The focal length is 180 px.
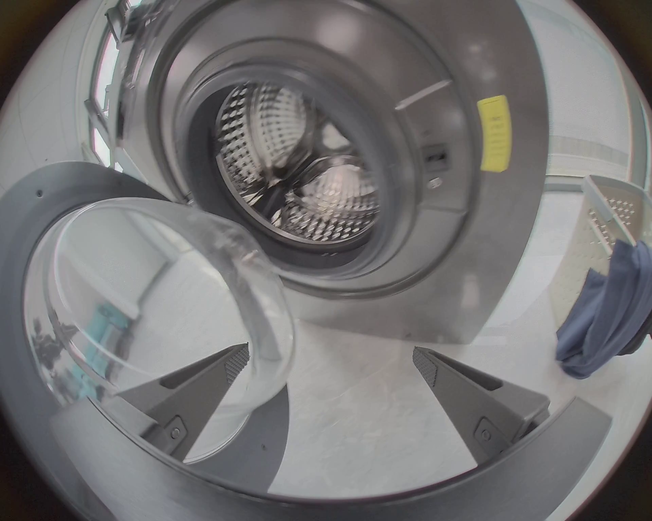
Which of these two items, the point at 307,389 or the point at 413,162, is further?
the point at 307,389

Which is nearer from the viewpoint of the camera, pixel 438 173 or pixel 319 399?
pixel 438 173

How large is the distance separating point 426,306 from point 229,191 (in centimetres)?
41.3

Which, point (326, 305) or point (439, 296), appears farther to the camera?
point (326, 305)

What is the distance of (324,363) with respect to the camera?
0.504 m

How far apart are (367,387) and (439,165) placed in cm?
50.6

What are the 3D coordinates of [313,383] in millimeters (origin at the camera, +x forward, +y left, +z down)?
(470, 41, 376)

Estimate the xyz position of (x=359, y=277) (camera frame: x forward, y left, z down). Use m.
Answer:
(0.271, -0.050, 0.027)

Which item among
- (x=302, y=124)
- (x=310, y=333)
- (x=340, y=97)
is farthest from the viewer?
(x=310, y=333)

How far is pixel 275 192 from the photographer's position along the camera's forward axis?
500 mm

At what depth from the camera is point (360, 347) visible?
1.618 ft

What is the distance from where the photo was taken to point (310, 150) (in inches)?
16.24

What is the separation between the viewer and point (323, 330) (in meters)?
0.587

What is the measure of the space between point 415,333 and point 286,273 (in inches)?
12.75

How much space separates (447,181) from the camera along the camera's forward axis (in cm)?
11.9

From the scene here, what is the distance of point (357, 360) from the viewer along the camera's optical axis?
0.470m

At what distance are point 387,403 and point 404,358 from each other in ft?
0.413

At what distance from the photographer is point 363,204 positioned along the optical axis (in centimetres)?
45.0

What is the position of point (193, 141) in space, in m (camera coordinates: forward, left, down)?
(0.173, 0.177, -0.158)

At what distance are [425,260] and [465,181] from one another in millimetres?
105

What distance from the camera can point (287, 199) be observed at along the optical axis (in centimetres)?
52.9

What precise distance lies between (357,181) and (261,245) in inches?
11.57

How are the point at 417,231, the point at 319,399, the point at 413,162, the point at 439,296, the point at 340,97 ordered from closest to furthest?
the point at 340,97 → the point at 413,162 → the point at 417,231 → the point at 439,296 → the point at 319,399
